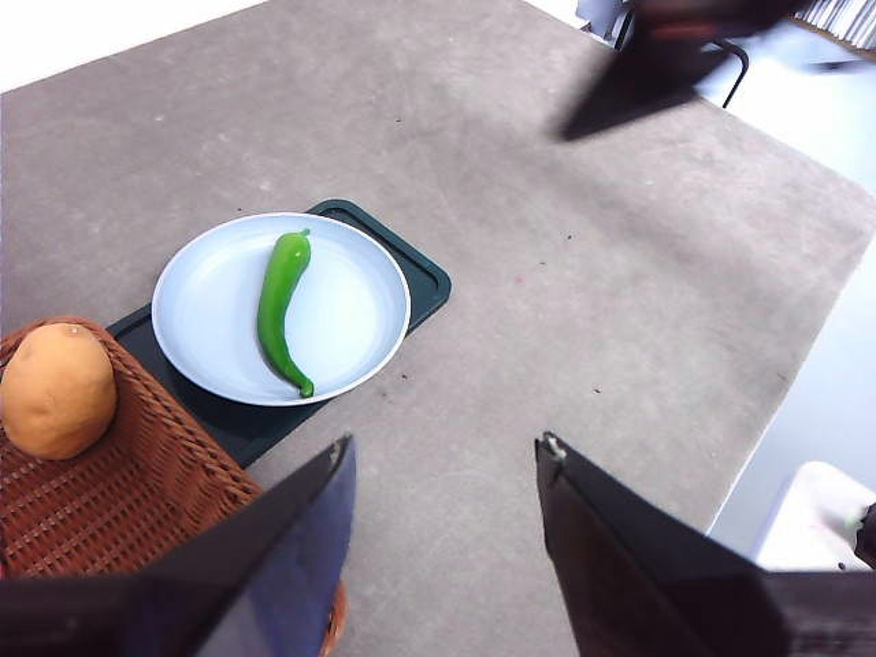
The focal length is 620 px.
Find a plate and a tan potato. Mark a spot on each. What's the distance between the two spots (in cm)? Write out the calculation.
Plate: at (348, 315), depth ~ 53.6 cm
Tan potato: at (59, 383), depth ~ 37.0 cm
Difference across the image ~ 15.1 cm
Depth difference = 53.6 - 37.0 = 16.6 cm
Distance = sqrt(difference across the image**2 + depth difference**2) = sqrt(15.1**2 + 16.6**2) = 22.4 cm
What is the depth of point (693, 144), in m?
0.78
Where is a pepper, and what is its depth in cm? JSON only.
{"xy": [290, 256], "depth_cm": 53.1}
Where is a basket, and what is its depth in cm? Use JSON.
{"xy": [156, 482], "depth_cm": 41.3}
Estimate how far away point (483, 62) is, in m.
0.82
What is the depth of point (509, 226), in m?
0.64
